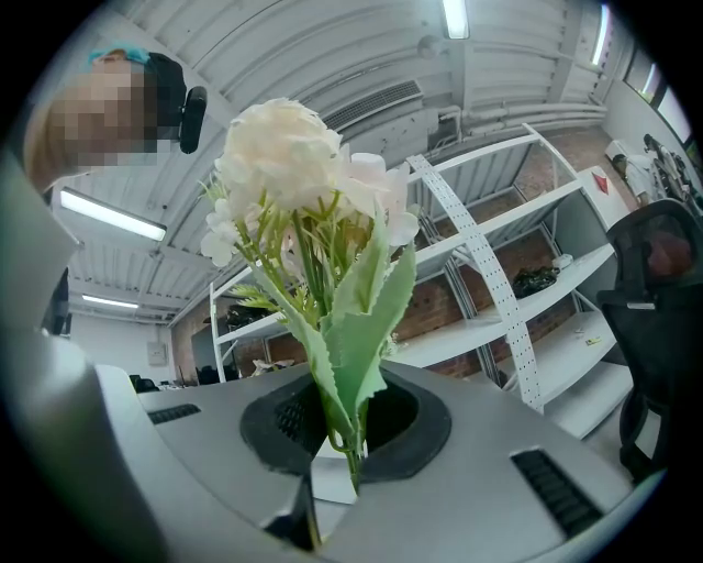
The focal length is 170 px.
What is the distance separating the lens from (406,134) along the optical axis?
3.732 feet

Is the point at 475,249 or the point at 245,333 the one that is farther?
the point at 245,333

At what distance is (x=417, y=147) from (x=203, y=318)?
161.79 inches

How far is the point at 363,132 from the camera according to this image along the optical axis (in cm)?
109.3

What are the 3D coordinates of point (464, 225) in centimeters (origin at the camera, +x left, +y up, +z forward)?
(-50.4, 23.8, 65.2)

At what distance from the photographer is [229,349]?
130.7 cm

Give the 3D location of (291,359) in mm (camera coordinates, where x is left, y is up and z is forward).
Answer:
(632, -835, 1568)

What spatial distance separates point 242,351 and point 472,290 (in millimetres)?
2668

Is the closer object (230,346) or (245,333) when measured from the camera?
(245,333)

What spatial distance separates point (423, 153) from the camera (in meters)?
1.351

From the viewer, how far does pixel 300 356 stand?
1539 millimetres

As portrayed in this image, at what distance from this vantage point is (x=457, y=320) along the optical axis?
113.2 centimetres

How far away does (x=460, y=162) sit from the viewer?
2.342 feet

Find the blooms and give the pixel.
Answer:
[292, 154]

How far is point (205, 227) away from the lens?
167.4 cm

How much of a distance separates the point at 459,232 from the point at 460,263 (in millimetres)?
597

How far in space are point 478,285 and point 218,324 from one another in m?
2.359

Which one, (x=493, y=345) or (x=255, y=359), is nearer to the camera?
(x=493, y=345)
